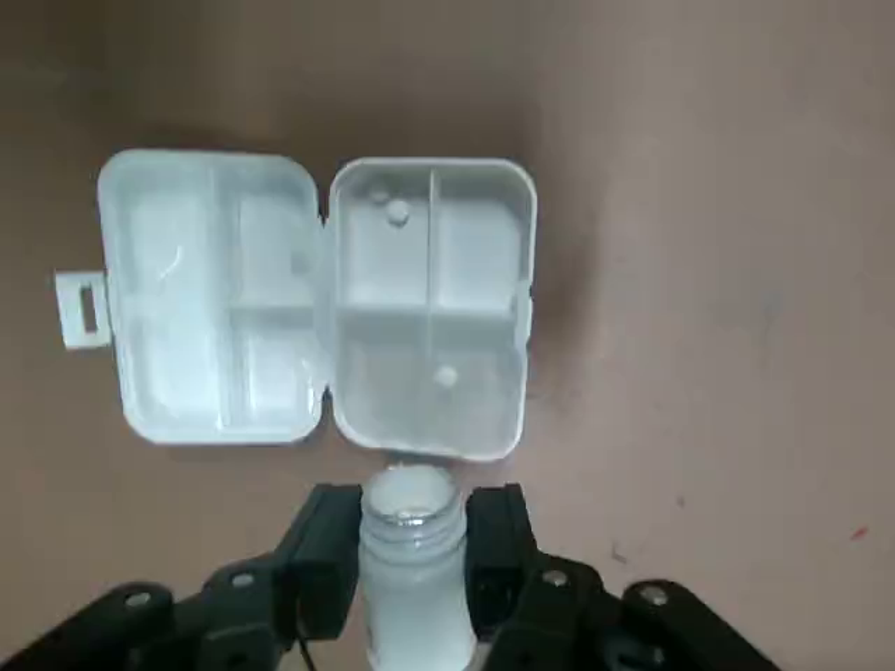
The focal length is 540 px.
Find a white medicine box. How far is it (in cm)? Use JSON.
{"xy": [249, 308], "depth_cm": 20.5}
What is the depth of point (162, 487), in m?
0.246
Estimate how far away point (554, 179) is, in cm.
20.2
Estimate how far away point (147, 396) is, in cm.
20.8
